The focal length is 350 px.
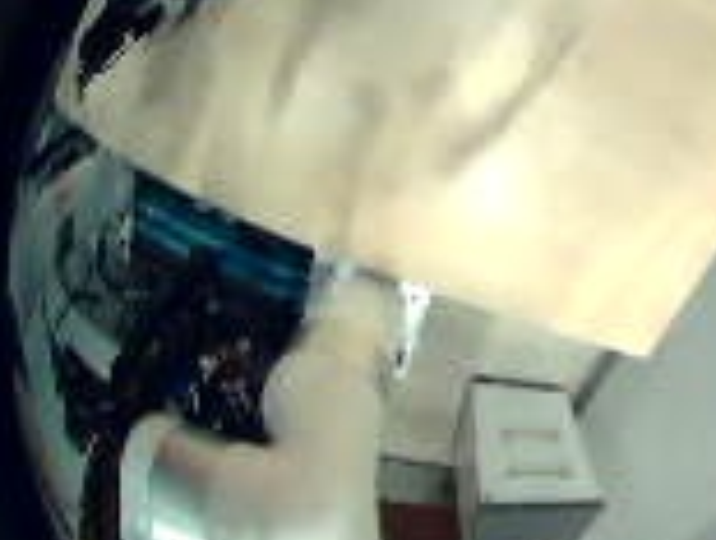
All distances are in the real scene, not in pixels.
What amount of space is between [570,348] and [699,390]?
1.858 feet

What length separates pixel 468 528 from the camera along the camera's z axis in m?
0.946

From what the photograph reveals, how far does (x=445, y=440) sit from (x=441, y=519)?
1.113 ft

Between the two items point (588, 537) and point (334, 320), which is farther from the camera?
point (588, 537)

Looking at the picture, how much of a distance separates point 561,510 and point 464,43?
1.100 meters

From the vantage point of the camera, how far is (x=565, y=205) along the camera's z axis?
0.287 m

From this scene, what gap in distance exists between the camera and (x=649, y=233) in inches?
10.40

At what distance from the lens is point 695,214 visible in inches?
9.28

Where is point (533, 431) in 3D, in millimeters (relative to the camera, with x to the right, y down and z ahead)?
(504, 542, 1005)

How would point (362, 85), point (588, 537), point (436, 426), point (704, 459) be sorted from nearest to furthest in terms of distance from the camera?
point (362, 85)
point (704, 459)
point (588, 537)
point (436, 426)

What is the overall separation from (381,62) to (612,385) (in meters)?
1.158

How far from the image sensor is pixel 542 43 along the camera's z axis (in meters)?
0.243

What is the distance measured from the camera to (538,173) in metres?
0.286

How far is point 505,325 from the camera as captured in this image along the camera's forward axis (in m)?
1.135

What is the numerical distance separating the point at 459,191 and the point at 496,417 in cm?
100.2

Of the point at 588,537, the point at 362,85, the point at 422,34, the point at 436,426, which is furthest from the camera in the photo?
the point at 436,426

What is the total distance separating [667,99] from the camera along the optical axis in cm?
21.2

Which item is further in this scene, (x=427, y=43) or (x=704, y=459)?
(x=704, y=459)

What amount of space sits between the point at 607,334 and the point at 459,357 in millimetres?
957

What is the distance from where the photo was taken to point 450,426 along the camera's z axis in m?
1.436

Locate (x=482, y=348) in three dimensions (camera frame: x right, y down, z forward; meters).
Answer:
(0.412, 0.278, 1.204)

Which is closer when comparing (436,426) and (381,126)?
(381,126)

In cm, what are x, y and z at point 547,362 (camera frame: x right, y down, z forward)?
(65.0, 35.1, 115.3)
